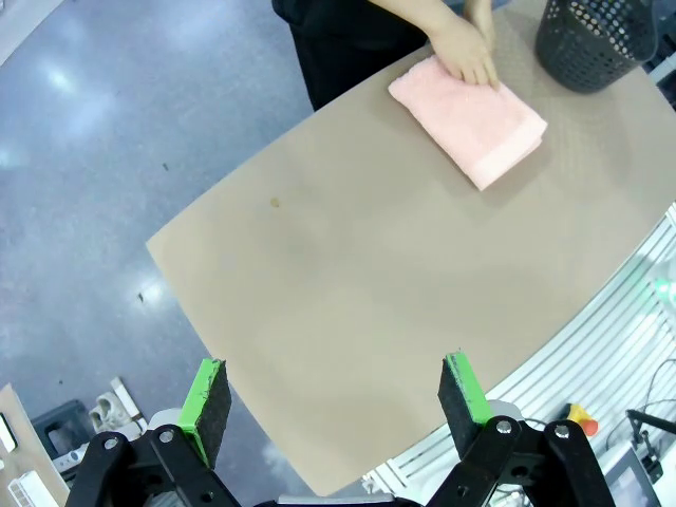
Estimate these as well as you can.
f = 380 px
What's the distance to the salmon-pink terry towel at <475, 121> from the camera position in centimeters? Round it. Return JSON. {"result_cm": 61}
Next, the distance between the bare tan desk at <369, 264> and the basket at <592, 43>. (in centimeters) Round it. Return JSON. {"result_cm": 57}
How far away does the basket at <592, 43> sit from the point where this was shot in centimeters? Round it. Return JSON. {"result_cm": 48}
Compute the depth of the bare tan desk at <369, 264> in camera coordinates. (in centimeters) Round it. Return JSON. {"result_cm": 66}
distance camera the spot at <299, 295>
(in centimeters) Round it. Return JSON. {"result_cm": 67}
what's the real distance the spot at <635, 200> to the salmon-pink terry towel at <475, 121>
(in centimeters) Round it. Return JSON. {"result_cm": 41}
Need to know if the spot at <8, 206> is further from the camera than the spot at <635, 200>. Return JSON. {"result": true}
